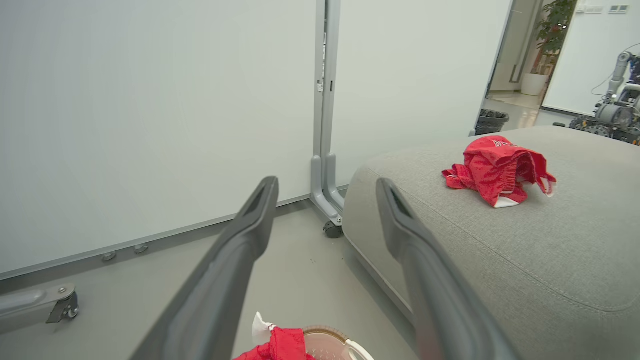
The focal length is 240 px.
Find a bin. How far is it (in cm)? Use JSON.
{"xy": [492, 120], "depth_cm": 129.9}
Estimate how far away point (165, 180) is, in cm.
66.9
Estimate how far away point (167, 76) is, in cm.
57.7
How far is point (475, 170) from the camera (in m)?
0.44
